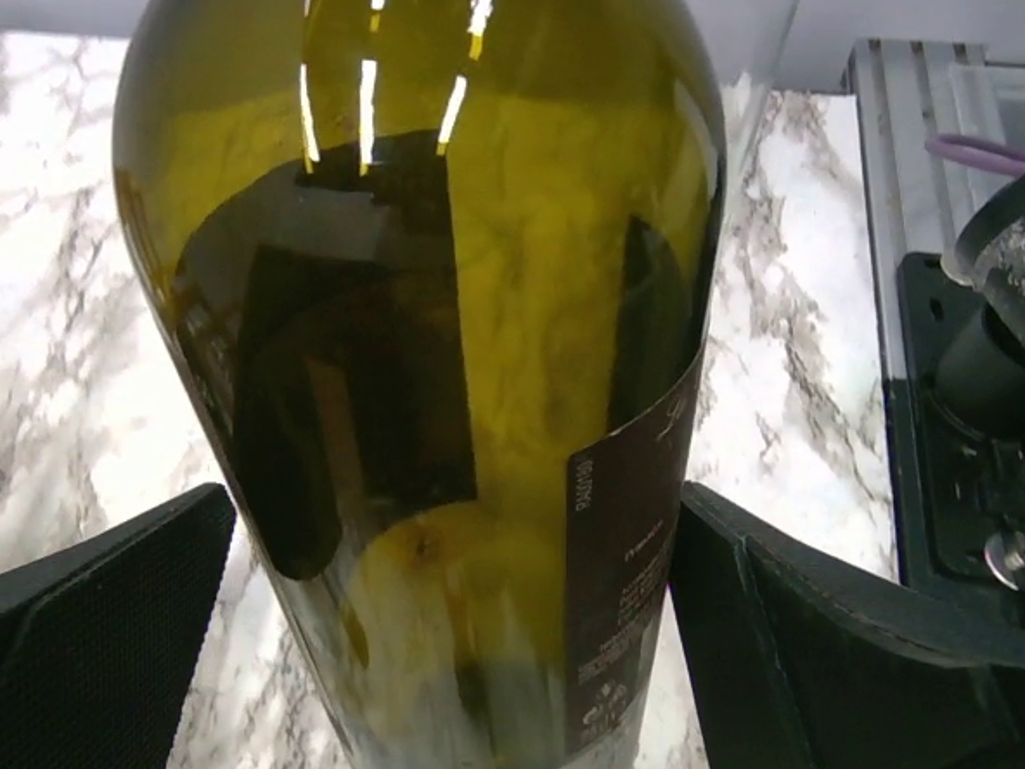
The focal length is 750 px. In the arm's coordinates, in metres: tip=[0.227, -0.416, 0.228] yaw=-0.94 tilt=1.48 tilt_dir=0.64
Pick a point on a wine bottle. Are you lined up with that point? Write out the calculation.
Wine bottle: at (419, 153)
Going straight down, the gripper lands at: (443, 500)
Gap right in the picture ≈ 0.007 m, after correcting for the viewing angle (in raw pixels, the point is left of the landing spot)
Gap up in the picture ≈ -0.010 m, after correcting for the viewing angle (in raw pixels, the point is above the landing spot)
Picture right, in the arm's axes = (cos(yaw), sin(yaw)) = (cos(-0.94), sin(-0.94)) = (0.590, -0.808)
Picture up, in the arm's axes = (-sin(yaw), cos(yaw)) = (0.808, 0.590)
Move = gap right · picture right + gap up · picture up = 0.007 · (0.590, -0.808) + (-0.010) · (0.808, 0.590) = (-0.004, -0.012) m
Goal = tip + move = (0.227, -0.416) + (-0.004, -0.012) = (0.223, -0.428) m
Length of the move = √((-0.004)² + (-0.012)²) = 0.013 m
Lined up (within 0.02 m)? 0.013 < 0.02, so yes
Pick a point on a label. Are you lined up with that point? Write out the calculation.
Label: at (622, 475)
Going straight down, the gripper lands at: (443, 500)
Gap right in the picture ≈ 0.028 m
Gap up in the picture ≈ -0.023 m, after correcting for the viewing angle (in raw pixels, the point is above the landing spot)
Picture right, in the arm's axes = (cos(yaw), sin(yaw)) = (cos(-0.94), sin(-0.94)) = (0.590, -0.808)
Picture up, in the arm's axes = (-sin(yaw), cos(yaw)) = (0.808, 0.590)
Move = gap right · picture right + gap up · picture up = 0.028 · (0.590, -0.808) + (-0.023) · (0.808, 0.590) = (-0.002, -0.036) m
Goal = tip + move = (0.227, -0.416) + (-0.002, -0.036) = (0.225, -0.452) m
Length of the move = √((-0.002)² + (-0.036)²) = 0.036 m
Lined up (within 0.02 m)? 0.036 ≥ 0.02, so no
